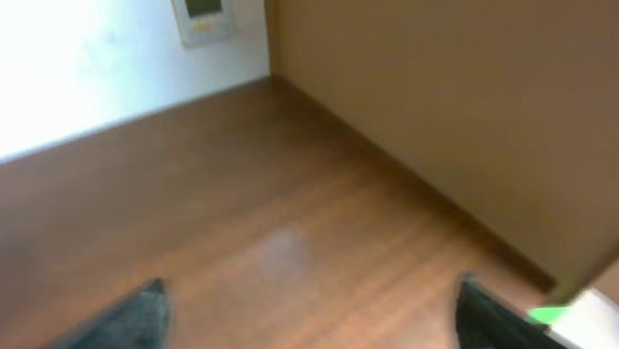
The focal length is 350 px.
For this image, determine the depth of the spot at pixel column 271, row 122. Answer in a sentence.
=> The depth is 806 millimeters.
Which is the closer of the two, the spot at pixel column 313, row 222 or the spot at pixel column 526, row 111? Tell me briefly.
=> The spot at pixel column 526, row 111, I think.
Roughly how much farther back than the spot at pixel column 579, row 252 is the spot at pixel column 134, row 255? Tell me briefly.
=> Something like 82 millimeters.
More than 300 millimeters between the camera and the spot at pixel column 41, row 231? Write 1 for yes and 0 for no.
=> 1
